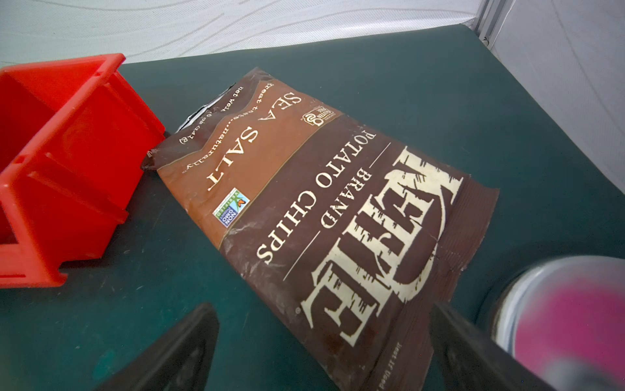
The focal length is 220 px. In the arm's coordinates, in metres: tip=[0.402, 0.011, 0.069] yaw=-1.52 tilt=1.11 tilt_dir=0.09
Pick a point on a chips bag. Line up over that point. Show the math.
Chips bag: pixel (323, 308)
Spot straight below the gripper: (327, 330)
Error right in the picture ≈ -0.003 m
Error up in the picture ≈ 0.011 m
Picture right, in the arm's axes = (cos(yaw), sin(yaw)) = (cos(-1.52), sin(-1.52)) = (0.051, -0.999)
Picture up, in the arm's axes = (-sin(yaw), cos(yaw)) = (0.999, 0.051)
Move = error right × picture right + error up × picture up = -0.003 × (0.051, -0.999) + 0.011 × (0.999, 0.051) = (0.011, 0.004) m
New position = tip + move = (0.402, 0.011) + (0.011, 0.004) = (0.413, 0.015) m
Length of the move = √(0.011² + 0.004²) = 0.012 m
Lined up before the move (within 0.02 m)? 0.012 < 0.02, so yes
